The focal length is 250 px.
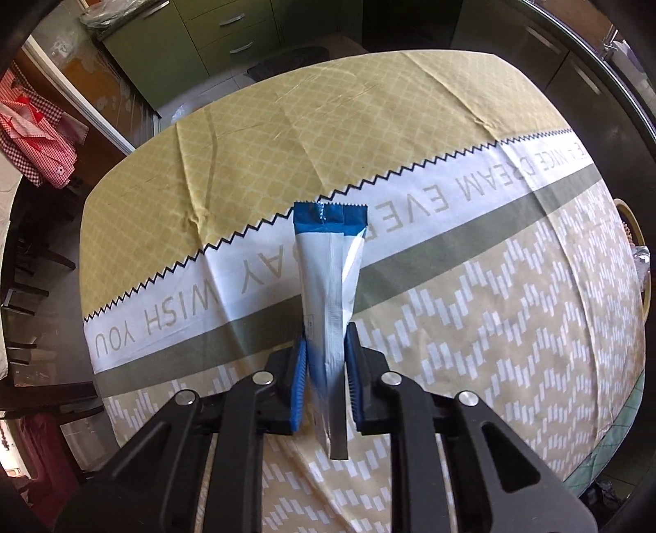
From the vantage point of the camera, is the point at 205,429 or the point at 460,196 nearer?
the point at 205,429

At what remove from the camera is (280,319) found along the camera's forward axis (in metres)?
0.14

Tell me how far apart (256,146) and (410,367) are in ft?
0.59

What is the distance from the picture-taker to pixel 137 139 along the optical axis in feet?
2.71

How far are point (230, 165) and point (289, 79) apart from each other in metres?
0.11

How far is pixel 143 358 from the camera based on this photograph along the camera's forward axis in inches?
5.51

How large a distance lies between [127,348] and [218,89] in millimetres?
1613

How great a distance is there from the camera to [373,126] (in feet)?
0.54

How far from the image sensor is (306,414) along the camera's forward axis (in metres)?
0.13

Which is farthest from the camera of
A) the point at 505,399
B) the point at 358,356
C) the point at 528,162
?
the point at 528,162

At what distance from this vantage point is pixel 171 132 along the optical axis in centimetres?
18.2

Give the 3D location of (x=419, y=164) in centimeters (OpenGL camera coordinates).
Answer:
(6.5, 7.2, -15.5)

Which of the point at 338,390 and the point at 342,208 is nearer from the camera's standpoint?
the point at 338,390

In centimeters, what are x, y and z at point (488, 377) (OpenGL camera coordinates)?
(10.3, -6.8, -12.3)

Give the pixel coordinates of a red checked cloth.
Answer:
(37, 135)

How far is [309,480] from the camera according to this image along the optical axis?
117 mm

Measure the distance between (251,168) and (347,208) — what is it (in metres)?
0.09

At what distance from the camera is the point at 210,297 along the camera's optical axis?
5.72 inches
